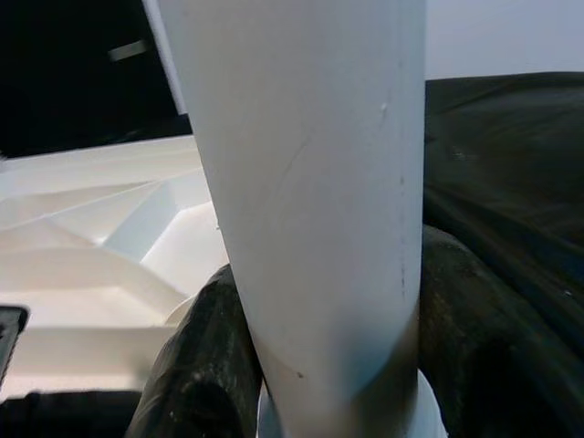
Query: Could you check if the surface at <52, 397> is closer to the camera than 200mm?
Result: yes
Query: I want to know how far the surface at <338, 88> is from the surface at <342, 352>.
Result: 41mm
Query: Is the surface at <35, 401> further away from the camera than the surface at <338, 88>?
Result: yes
Query: camera to the surface at <164, 190> distance pls
Result: 330mm
Query: How distant is the surface at <239, 423> from the surface at <161, 222>?
Result: 263mm
Query: please estimate depth for the surface at <161, 222>
Result: 302mm
Query: The surface at <164, 190> and the surface at <52, 397>: distance?
Result: 236mm
